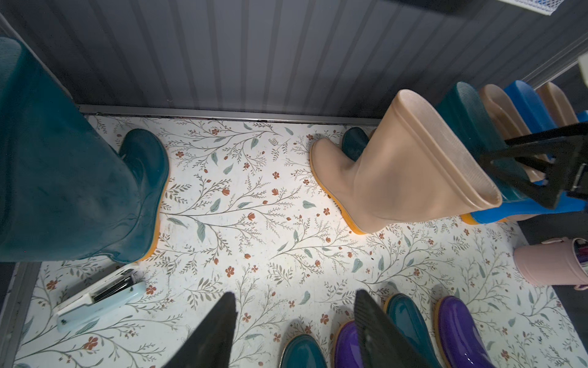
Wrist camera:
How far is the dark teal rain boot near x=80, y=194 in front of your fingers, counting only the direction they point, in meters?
0.112m
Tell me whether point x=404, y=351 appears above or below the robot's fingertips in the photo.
Below
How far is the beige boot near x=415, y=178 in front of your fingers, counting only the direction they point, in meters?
0.199m
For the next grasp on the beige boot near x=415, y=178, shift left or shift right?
Right
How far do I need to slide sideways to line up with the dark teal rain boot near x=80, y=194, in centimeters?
20.8cm to the left
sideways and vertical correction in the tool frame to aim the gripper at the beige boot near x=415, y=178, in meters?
0.172m to the right, 0.037m down
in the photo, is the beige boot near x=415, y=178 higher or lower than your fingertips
Higher
